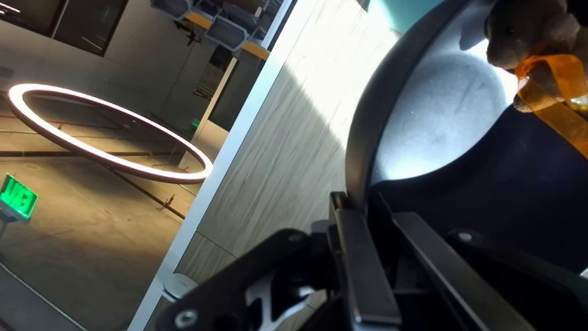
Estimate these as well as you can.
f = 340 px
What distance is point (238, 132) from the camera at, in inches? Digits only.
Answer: 79.0
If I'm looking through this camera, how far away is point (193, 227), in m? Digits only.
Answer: 2.028
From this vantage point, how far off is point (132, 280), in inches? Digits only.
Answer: 143.8
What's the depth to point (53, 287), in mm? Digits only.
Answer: 3133
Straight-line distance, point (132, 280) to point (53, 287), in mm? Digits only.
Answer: 713
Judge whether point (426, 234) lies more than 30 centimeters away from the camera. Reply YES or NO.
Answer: NO
